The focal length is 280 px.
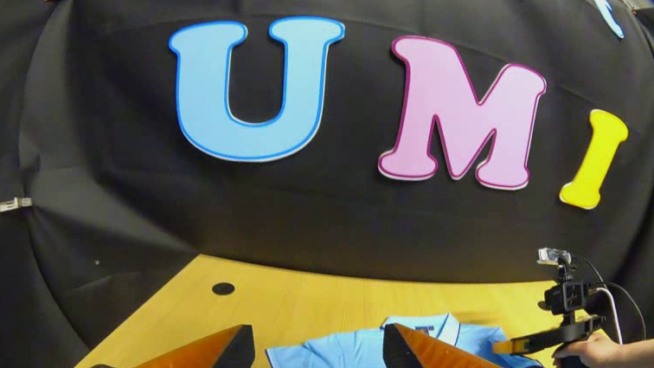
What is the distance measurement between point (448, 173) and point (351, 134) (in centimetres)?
21.3

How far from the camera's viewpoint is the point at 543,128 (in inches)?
17.98

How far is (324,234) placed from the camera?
58.3cm

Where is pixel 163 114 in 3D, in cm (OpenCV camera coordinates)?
(-32.2, -16.3, 46.6)

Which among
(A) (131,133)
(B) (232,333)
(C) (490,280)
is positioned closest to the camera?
(B) (232,333)

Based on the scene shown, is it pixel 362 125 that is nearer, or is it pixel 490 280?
pixel 362 125

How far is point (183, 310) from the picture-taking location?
17.83 inches

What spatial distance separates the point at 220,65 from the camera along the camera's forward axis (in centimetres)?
42.8

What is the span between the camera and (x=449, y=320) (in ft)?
1.548

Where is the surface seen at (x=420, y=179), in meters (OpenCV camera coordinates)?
(0.183, -0.012, 0.518)

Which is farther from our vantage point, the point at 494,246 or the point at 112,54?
the point at 494,246

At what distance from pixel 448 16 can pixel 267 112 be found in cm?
39.8

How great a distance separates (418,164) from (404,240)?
20.1 centimetres

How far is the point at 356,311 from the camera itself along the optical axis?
1.700 ft

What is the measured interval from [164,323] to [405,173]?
1.891 feet

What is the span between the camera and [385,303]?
0.547 metres

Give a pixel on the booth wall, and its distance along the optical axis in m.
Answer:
(322, 224), 0.573 m

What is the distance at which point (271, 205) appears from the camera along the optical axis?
558 mm
